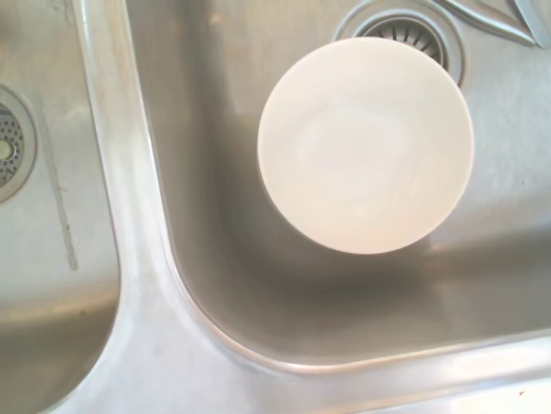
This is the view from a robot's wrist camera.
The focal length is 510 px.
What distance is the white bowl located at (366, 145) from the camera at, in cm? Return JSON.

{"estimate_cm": 38.8}

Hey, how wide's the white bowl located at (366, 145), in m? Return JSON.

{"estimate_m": 0.151}

